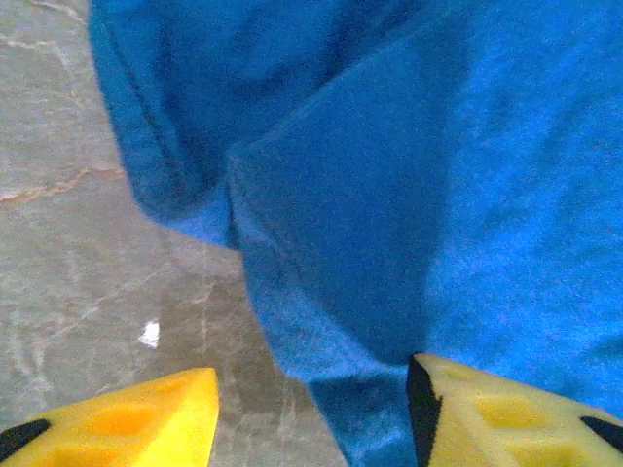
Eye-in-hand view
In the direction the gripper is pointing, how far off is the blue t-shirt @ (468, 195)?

around 2.0 centimetres

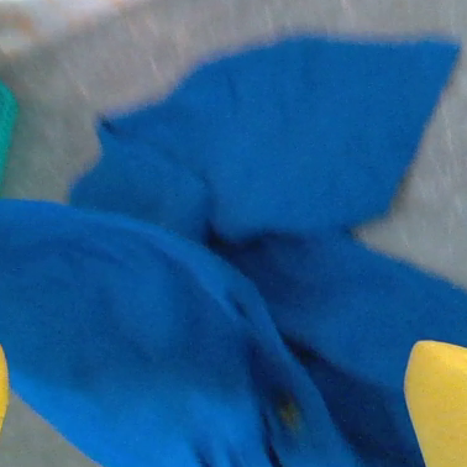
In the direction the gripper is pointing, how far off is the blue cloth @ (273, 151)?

around 29.2 centimetres

